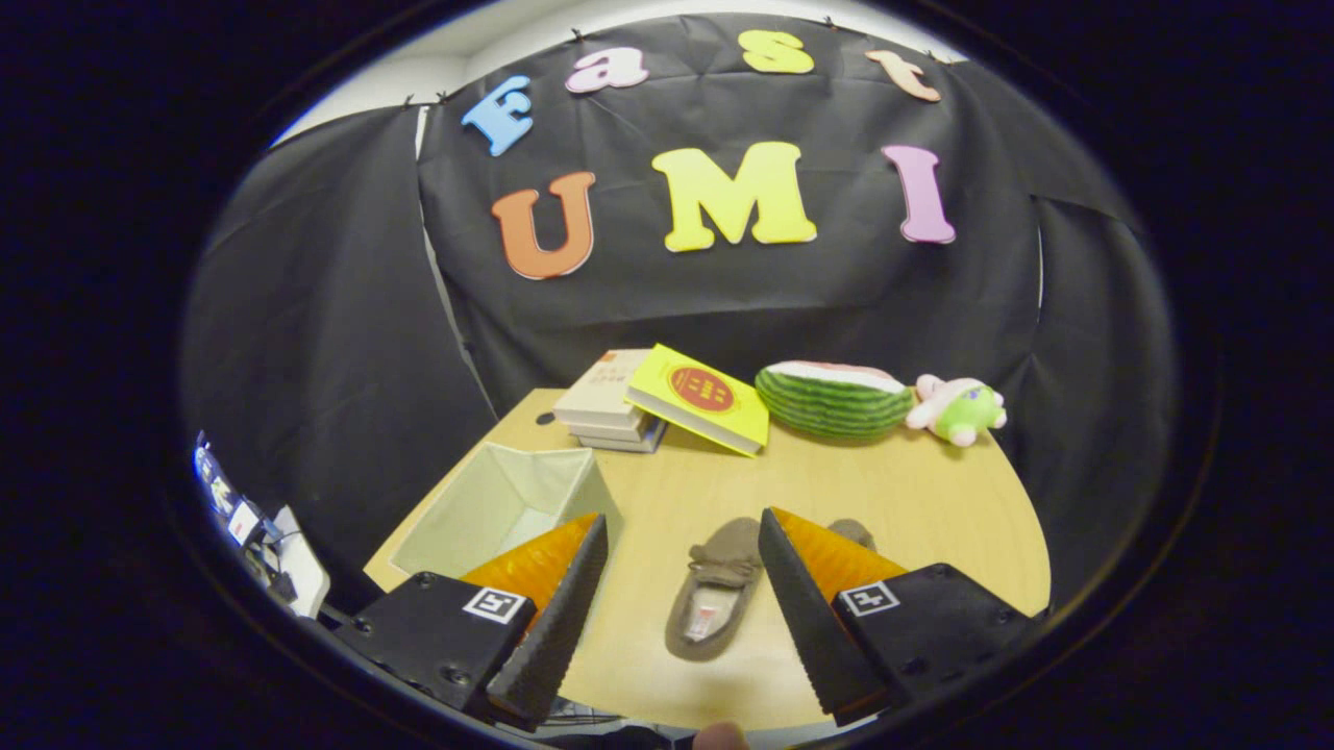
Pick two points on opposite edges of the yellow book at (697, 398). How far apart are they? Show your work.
Actual span ≈ 26.1 cm
Endpoints: (636, 370), (767, 430)
Span in the image = sqrt((767 - 636)^2 + (430 - 370)^2) = 144 px
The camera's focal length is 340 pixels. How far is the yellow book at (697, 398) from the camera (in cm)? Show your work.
Depth = focal length * actual span / span in the image = 340 * 26.1 / 144 = 61.6 cm
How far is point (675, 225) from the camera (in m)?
0.676
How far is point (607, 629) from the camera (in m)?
0.305
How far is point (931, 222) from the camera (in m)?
0.529
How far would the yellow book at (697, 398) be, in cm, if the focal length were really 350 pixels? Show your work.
Depth = focal length * actual span / span in the image = 350 * 26.1 / 144 = 63.4 cm
